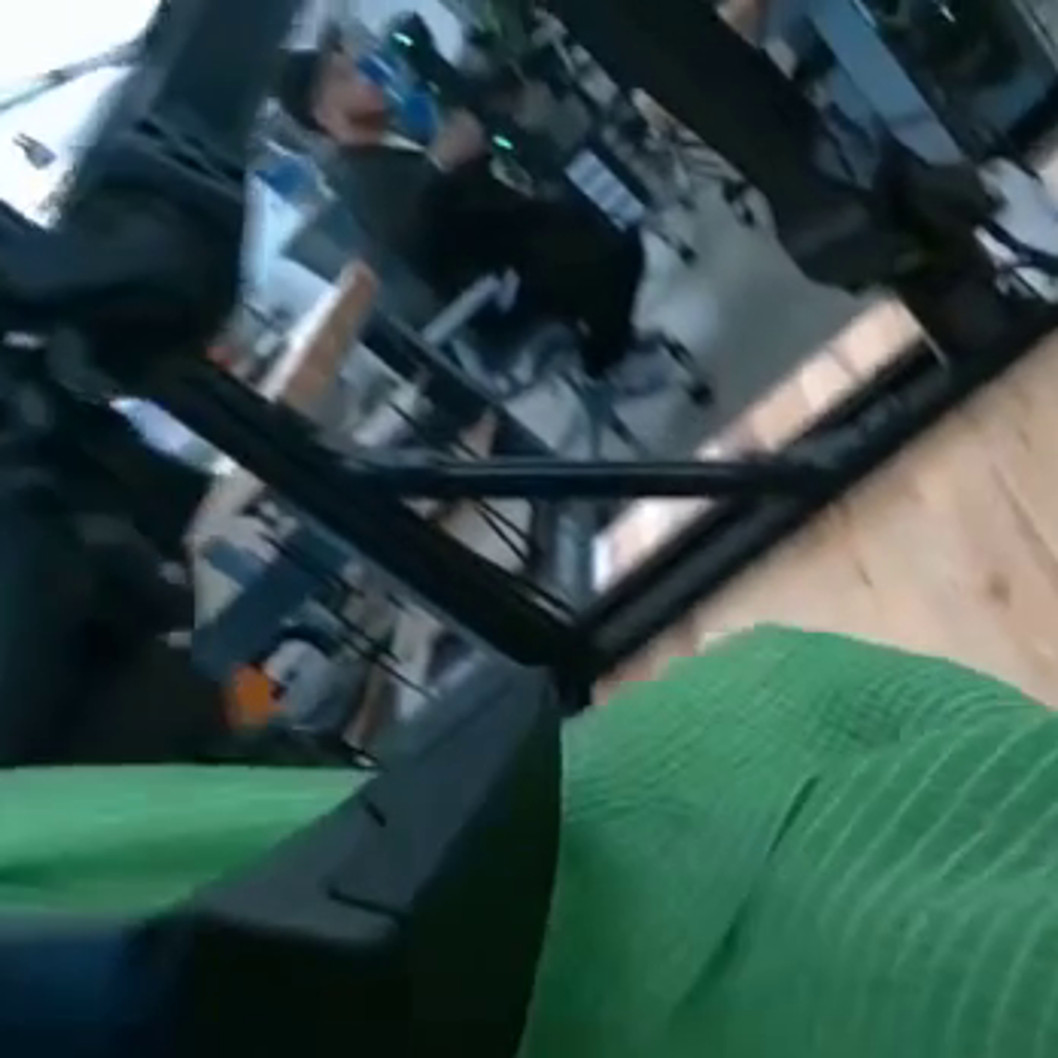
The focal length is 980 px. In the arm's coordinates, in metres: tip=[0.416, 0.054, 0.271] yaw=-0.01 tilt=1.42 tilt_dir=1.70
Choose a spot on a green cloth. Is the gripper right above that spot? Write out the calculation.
Green cloth: pixel (922, 883)
Where the gripper would land: right of the picture
Gap right in the picture ≈ 0.015 m (measured in the arm's xy plane; from this camera angle, the point appears left of the landing spot)
Gap up in the picture ≈ -0.032 m
Picture right, in the arm's axes = (cos(yaw), sin(yaw)) = (cos(-0.01), sin(-0.01)) = (1.000, -0.010)
Picture up, in the arm's axes = (-sin(yaw), cos(yaw)) = (0.010, 1.000)
Move = gap right × picture right + gap up × picture up = 0.015 × (1.000, -0.010) + (-0.032) × (0.010, 1.000) = (0.015, -0.032) m
Goal = tip + move = (0.416, 0.054) + (0.015, -0.032) = (0.431, 0.022) m
Length of the move = √(0.015² + (-0.032)²) = 0.035 m
Lined up (within 0.02 m)? 0.035 ≥ 0.02, so no
